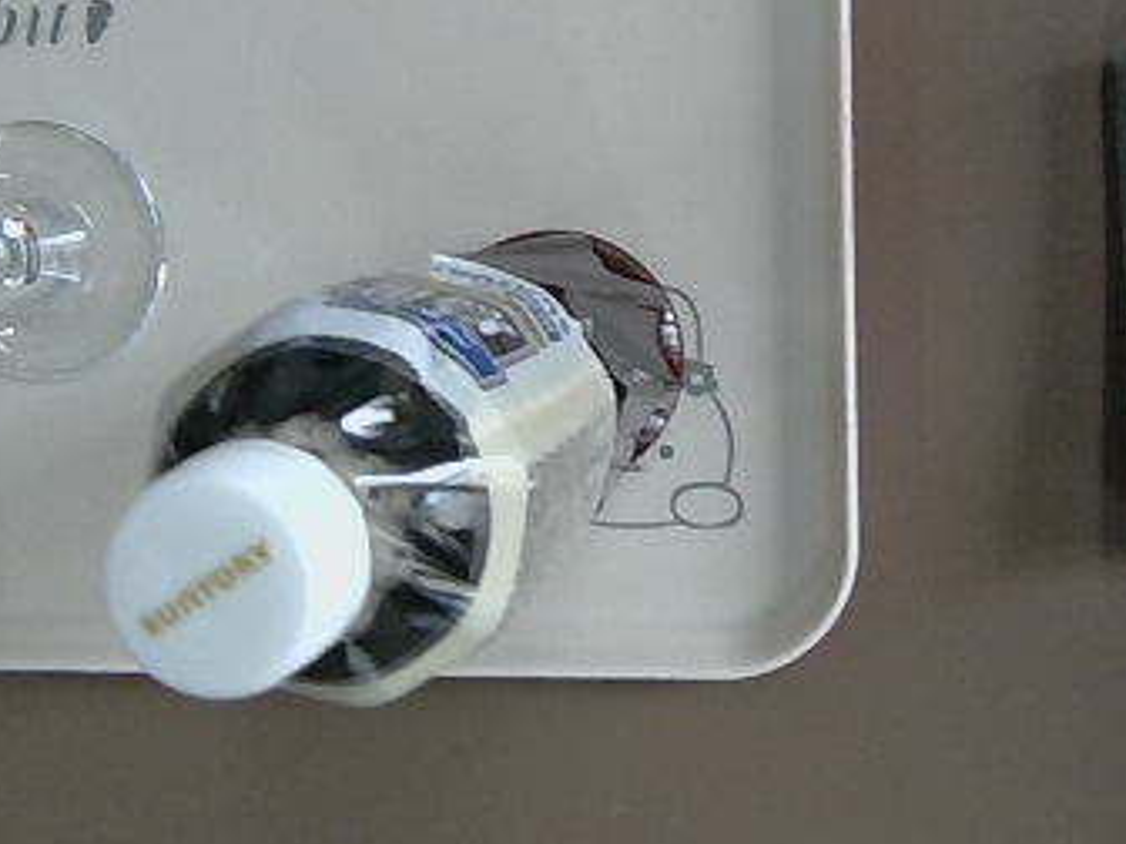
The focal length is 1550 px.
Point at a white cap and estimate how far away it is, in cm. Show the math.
Pixel: (236, 557)
Opposite edges: (128, 649), (346, 486)
Span in pixels = √((346 − 128)² + (649 − 486)²) = 272 px
Physical span ≈ 3.6 cm
Distance = focal length × physical span ÷ span in pixels = 1550 × 3.6 ÷ 272 = 20.5 cm
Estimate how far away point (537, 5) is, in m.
0.385
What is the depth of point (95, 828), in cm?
42.7
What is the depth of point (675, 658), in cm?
39.4
